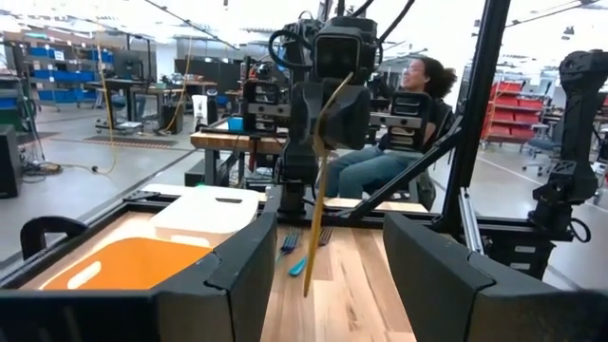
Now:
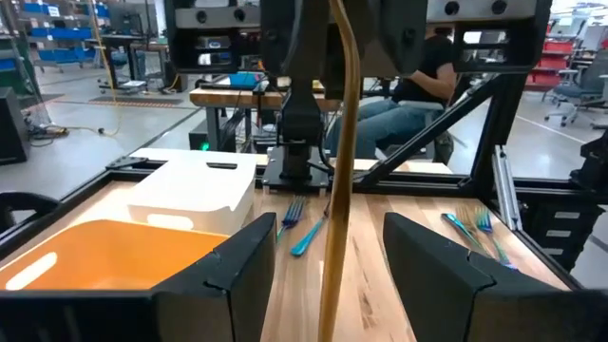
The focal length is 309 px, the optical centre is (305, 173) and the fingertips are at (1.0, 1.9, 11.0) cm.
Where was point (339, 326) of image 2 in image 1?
[330, 329]
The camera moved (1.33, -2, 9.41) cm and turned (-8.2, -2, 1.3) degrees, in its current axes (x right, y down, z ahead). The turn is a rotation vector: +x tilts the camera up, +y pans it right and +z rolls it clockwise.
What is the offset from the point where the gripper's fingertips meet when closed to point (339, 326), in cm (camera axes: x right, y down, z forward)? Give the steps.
Same point in image 1: (330, 329)
Lens distortion: small
With the camera's turn undone = (330, 329) rotated by (8.2, 2, -1.3) degrees = (342, 277)
Shift in y = 277 - 326 = -49 px
Pixels from centre = 277 - 173 = 104 px
Depth = (focal length * move down - pixels from centre * move ahead) / shift = (309 * (-2) - 104 * 9.41) / (-49) = (-618 - 978.64) / (-49) = -1596.64 / (-49) = 32.6 cm
Right of the camera = (x - centre x) * depth / focal length = (339 - 305) * 32.6 / 309 = 3.6 cm
Down from the camera = (y - centre y) * depth / focal length = (326 - 173) * 32.6 / 309 = 16.1 cm
Offset = (right, down, depth) - fingertips = (3.6, 16.1, 32.6) - (1.0, 1.9, 11.0) = (2.6, 14.2, 21.6) cm
Is that point where the fingertips would close? no
